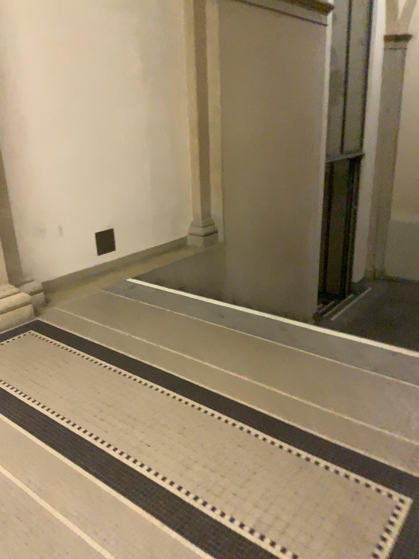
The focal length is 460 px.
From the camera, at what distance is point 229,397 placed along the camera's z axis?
224 cm

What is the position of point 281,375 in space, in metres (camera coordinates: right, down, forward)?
(0.38, 0.54, 2.42)

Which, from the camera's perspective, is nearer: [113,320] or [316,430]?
[316,430]

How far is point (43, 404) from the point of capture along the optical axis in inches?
88.3

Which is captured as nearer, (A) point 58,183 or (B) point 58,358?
(B) point 58,358

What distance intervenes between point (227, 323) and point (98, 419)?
46.3 inches

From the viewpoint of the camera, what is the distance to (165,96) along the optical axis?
4.37 m

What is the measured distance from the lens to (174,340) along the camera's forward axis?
2.84 metres

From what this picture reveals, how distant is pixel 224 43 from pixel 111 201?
1943 millimetres

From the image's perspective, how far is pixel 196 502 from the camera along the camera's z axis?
1.64m

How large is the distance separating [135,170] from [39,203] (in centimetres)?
104

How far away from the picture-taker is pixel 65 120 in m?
3.57

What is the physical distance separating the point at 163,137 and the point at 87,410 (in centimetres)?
300

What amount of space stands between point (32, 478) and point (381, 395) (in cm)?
159

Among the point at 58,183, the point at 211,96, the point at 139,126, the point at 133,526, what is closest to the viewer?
the point at 133,526

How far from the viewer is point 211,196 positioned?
4.86 metres

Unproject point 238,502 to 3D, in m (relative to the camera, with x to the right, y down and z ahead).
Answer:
(0.10, 0.81, 1.63)

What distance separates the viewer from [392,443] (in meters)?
1.90

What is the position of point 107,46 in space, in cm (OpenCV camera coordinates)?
(-83, -185, 374)

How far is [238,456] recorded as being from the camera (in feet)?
6.09

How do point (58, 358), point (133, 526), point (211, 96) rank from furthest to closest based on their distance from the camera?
1. point (211, 96)
2. point (58, 358)
3. point (133, 526)

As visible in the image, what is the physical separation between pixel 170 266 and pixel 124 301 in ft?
3.61

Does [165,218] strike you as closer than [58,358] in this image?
No
